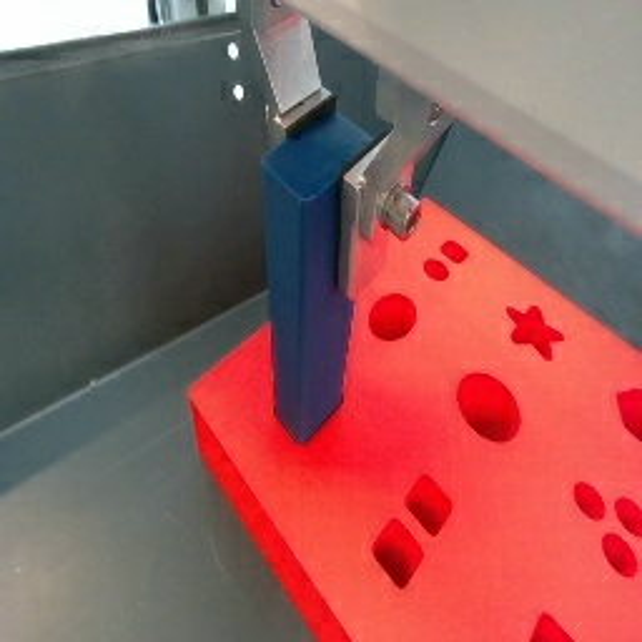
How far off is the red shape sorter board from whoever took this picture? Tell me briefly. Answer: Looks like 197 mm.
